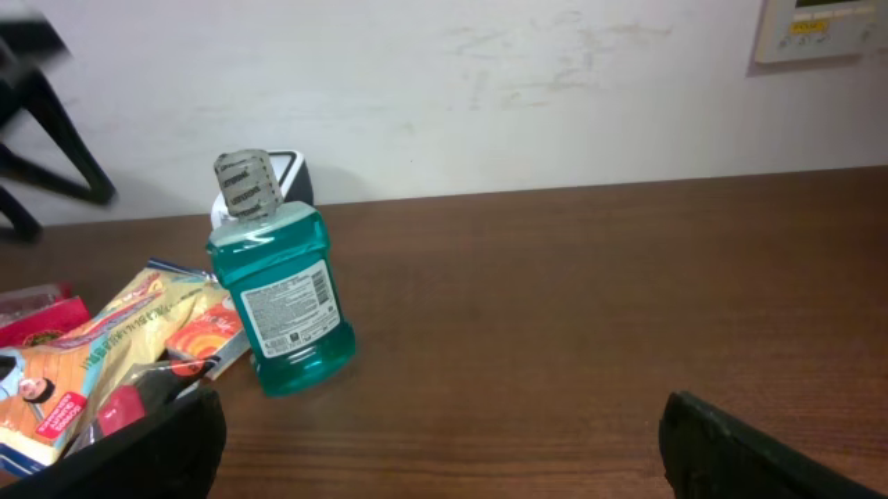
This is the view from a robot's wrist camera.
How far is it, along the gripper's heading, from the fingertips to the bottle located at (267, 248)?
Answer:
approx. 7.1 inches
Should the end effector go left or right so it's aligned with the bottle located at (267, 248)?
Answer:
left
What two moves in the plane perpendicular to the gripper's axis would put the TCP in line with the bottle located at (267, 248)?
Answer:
left by 4.3 inches and down by 1.8 inches
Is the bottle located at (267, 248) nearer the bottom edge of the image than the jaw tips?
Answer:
no
